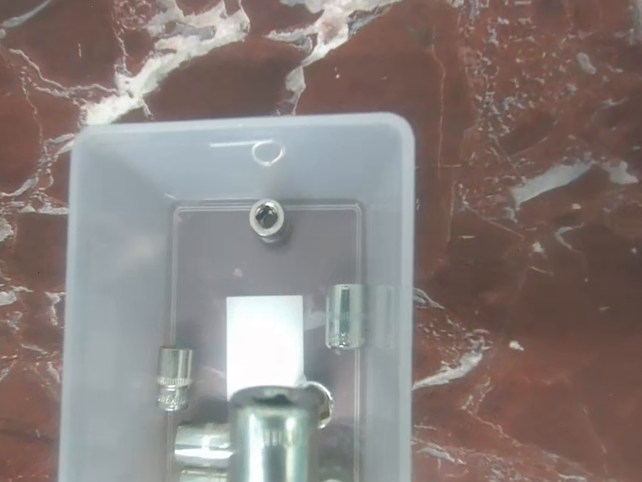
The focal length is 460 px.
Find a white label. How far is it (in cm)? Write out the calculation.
Pixel: (261, 339)
Edges: (225, 346), (303, 345)
Apparent span = sqrt((303 - 225)^2 + (346 - 345)^2) = 78 px
Actual span: about 3.6 cm
Depth = focal length * actual span / apparent span = 460 * 3.6 / 78 = 21.2 cm
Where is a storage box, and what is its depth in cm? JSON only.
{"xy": [239, 125], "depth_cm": 14.2}
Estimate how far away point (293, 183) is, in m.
0.187
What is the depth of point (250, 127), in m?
0.142
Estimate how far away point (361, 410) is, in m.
0.202
